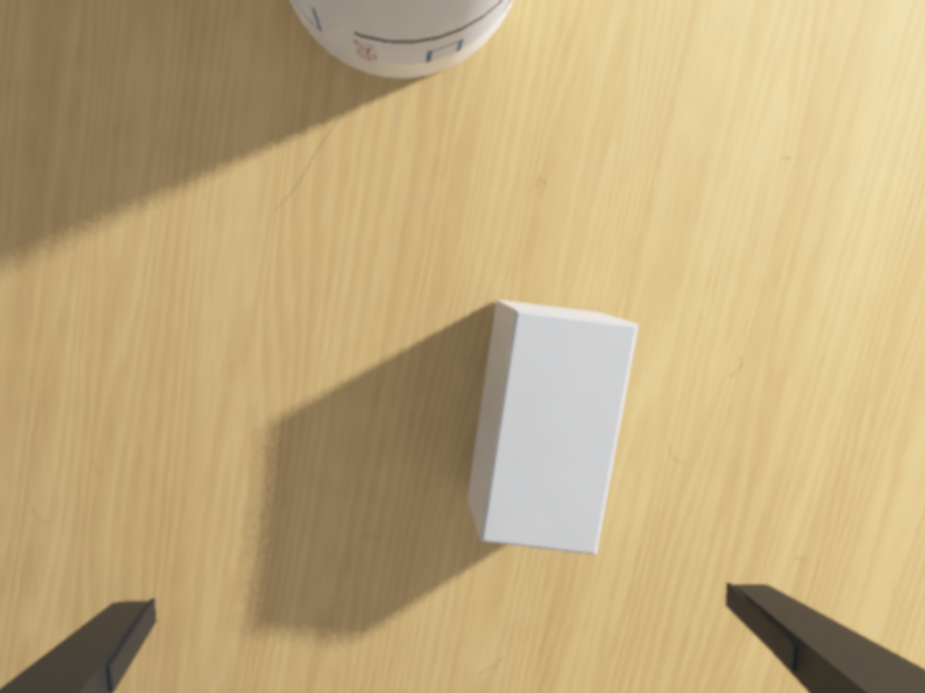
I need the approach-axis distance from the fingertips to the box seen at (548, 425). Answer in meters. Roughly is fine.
0.07
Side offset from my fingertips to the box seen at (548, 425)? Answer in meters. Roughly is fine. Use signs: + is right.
0.03
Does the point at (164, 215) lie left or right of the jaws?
left
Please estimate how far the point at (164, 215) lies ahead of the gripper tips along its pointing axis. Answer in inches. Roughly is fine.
4
